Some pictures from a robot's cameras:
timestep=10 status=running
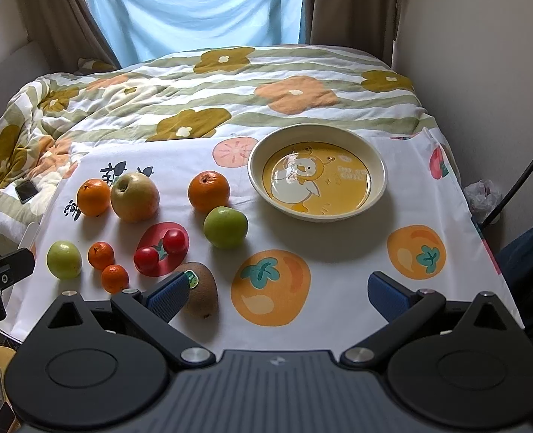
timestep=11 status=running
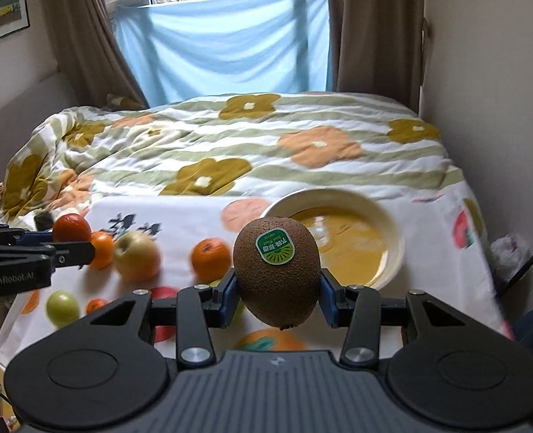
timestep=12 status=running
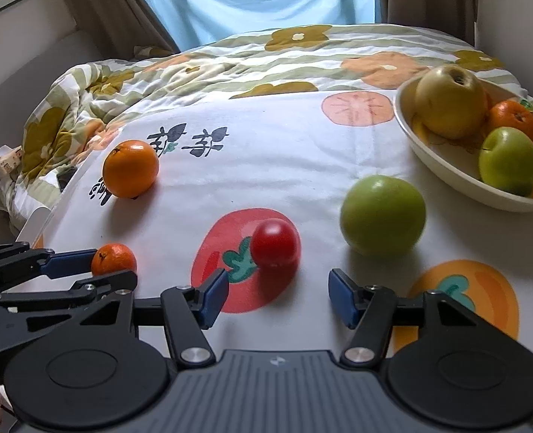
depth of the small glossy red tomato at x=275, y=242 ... 17.4cm
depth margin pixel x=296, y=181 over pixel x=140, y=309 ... 14.7cm
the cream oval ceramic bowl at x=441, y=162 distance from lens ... 16.4cm
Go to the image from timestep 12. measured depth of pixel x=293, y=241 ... 17.6cm
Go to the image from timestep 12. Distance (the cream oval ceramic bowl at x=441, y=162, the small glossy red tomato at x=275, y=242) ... 12.8cm
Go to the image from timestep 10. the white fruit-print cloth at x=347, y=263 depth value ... 33.3cm
